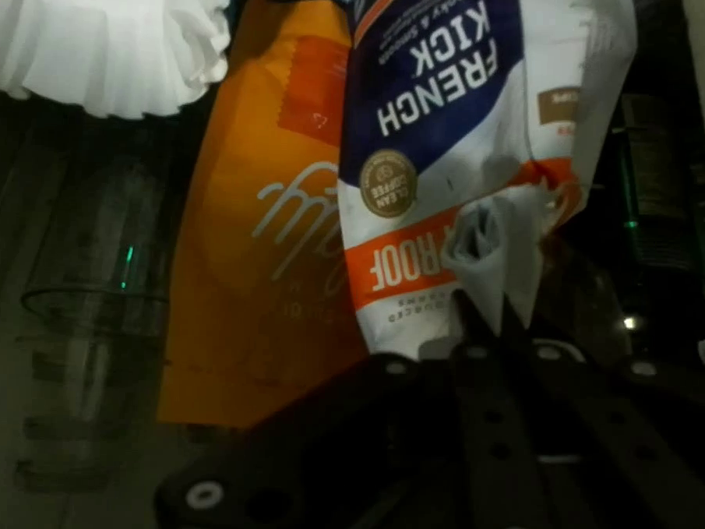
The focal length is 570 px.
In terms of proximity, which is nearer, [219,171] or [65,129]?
[219,171]

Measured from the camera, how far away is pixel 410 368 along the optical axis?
0.120 m

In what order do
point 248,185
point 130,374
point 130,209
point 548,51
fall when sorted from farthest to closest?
1. point 130,374
2. point 130,209
3. point 248,185
4. point 548,51

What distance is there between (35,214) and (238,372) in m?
0.132

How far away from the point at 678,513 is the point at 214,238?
178mm

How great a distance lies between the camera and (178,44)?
21.3 centimetres

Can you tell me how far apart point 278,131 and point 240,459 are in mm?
158

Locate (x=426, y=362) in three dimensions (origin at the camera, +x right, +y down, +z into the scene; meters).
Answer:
(0.017, 0.023, 0.131)

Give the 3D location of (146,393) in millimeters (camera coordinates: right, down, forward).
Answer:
(-120, 76, 337)

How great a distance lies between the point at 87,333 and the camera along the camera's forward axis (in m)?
0.322

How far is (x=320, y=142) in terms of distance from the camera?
22.8 cm

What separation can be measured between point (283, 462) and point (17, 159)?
0.756 feet

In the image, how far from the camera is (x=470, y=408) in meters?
0.098

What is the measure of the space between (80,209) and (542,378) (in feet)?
0.719

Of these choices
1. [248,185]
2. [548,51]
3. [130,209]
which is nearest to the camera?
[548,51]

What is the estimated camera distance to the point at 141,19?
22.9cm

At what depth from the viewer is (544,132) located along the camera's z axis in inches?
5.93

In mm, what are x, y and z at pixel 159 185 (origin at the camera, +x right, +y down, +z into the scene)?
(-89, -37, 268)

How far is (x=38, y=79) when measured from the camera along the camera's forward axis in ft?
0.732

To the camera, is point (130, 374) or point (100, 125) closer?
point (100, 125)

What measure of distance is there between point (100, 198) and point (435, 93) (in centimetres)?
16.6

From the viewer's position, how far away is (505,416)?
9.6 centimetres

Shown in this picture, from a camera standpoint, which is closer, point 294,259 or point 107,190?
point 294,259
